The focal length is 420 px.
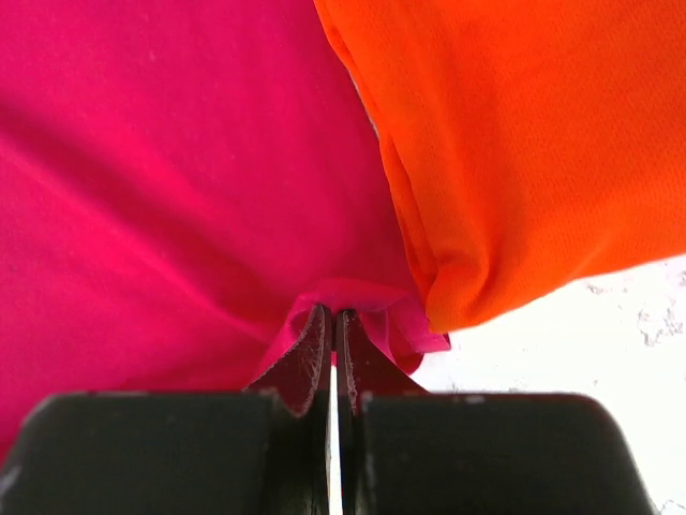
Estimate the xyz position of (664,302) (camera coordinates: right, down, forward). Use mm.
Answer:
(139, 19, 178)

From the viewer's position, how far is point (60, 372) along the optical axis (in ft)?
0.89

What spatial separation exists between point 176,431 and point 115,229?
0.23 m

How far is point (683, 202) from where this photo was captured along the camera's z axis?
4.40 inches

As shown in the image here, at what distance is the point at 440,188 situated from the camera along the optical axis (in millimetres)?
128

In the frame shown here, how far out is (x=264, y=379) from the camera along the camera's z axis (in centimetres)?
8.4

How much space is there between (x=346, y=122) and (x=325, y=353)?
0.398ft

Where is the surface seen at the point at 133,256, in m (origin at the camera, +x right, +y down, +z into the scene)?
(-0.117, -0.001, 0.235)

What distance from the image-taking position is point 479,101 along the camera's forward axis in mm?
123

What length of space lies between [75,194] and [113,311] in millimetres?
71

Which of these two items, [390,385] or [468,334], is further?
[468,334]

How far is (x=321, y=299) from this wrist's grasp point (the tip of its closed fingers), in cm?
1.0

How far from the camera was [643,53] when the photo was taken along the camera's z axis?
111 mm

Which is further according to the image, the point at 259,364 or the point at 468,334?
the point at 259,364

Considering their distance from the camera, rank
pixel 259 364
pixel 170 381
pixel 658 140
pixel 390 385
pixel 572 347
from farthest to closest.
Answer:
1. pixel 170 381
2. pixel 259 364
3. pixel 572 347
4. pixel 658 140
5. pixel 390 385

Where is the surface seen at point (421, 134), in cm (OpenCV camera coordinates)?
(2.5, -3.8, 12.9)

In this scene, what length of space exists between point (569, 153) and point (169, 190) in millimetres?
185

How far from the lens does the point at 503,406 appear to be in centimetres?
3.3

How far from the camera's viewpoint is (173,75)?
0.20m

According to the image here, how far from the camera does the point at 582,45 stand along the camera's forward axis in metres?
0.12

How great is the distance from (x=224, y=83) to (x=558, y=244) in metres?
0.16

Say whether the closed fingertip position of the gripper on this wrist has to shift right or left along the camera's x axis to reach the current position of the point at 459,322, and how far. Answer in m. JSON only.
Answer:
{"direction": "right", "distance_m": 0.040}

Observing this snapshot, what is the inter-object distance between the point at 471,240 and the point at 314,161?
9.8 centimetres

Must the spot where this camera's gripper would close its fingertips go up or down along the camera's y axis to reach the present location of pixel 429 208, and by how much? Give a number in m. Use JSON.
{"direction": "up", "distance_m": 0.037}

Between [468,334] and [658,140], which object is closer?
[658,140]

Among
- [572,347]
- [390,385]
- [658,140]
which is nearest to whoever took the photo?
[390,385]

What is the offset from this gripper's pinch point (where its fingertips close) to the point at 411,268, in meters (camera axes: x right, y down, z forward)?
(0.029, -0.017, 0.016)
